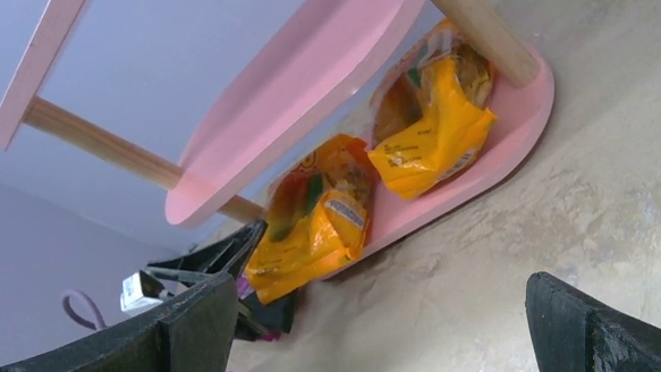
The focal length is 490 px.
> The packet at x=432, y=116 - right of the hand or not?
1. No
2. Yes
2.
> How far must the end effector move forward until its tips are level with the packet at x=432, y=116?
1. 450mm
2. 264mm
2.
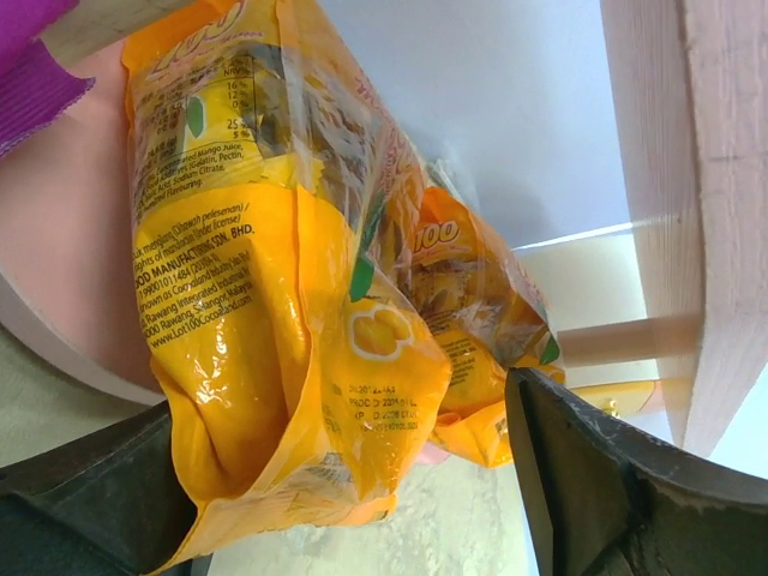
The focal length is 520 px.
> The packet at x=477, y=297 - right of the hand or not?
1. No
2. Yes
2.
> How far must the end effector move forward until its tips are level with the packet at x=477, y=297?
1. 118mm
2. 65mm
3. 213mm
1.
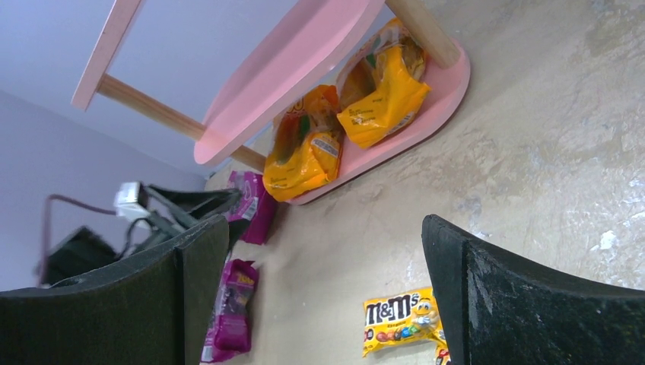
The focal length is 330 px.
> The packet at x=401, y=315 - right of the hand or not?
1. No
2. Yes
2.
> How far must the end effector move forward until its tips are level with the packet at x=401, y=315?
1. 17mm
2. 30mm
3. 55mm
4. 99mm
2.
